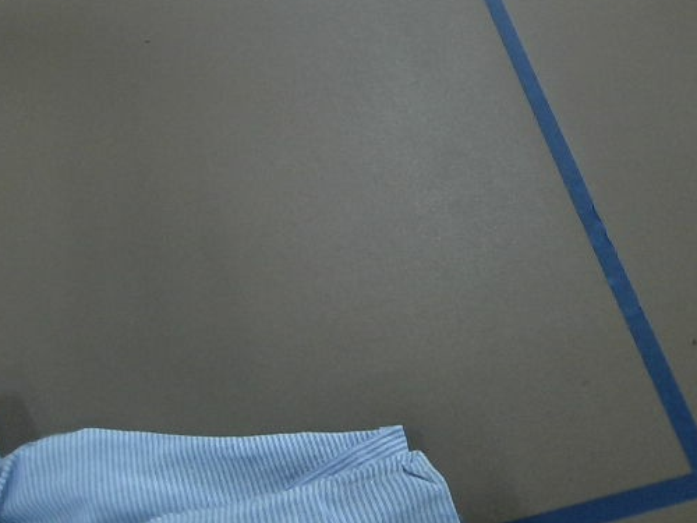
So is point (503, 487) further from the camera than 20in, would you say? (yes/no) no
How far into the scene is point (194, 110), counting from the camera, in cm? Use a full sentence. The camera sees point (194, 110) at a depth of 37.6cm.
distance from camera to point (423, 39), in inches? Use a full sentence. Along the camera's viewing axis, point (423, 39) is 15.0in out.
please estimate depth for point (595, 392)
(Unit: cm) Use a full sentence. The z-distance from the camera to point (595, 392) is 29.6cm.
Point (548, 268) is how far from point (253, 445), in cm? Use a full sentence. The real-world distance between point (253, 445) and point (548, 268) is approximately 16.5cm.
